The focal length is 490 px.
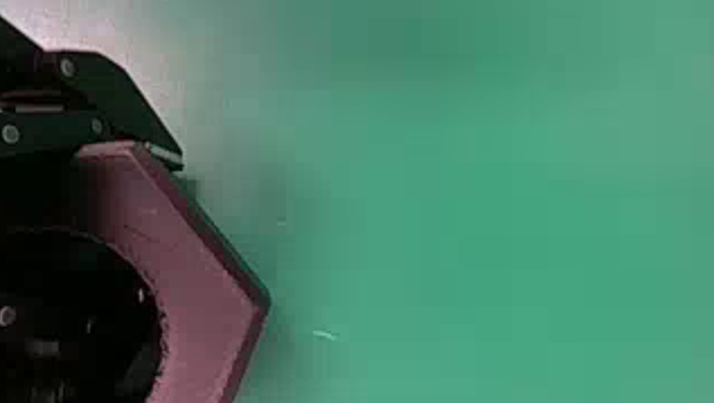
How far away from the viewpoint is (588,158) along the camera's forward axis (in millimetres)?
221

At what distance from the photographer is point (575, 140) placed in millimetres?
220

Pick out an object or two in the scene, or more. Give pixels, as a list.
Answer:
- hexagonal nut (203, 293)

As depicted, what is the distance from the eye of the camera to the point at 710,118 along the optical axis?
9.52 inches

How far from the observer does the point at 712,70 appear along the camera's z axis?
246mm

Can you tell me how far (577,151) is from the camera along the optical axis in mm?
219

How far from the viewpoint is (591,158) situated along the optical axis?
22.1cm
